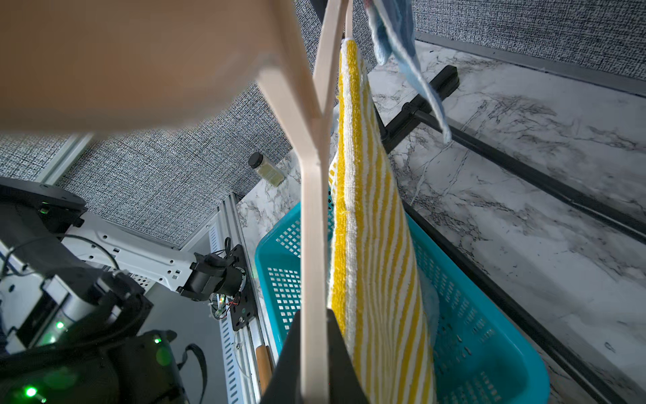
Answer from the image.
How far off is the spot at [332, 352] from whoever took this picture?
Answer: 6.9 cm.
Distance from the spot at [83, 348] to the spot at [332, 352]?
Answer: 22.7 cm.
How far off is the spot at [456, 200] from the spot at [316, 232]?
Answer: 40.2 cm.
Determine the distance from the spot at [446, 54] to the spot at [248, 198].
Answer: 65.7 cm.
Is the spot at [451, 181] more in the foreground than the spot at [316, 232]? Write 1 for yes and 0 for no.
Answer: 0
How far is the spot at [456, 200] from me, looking through this camera?
Answer: 39.3 cm.
From where the camera is, is the spot at [83, 348] the more distant one compared to the spot at [248, 198]? Write 1 for yes and 0 for no.
Answer: 0
From where this photo was taken, how far away is the spot at [446, 54]?
Answer: 54.6 cm.
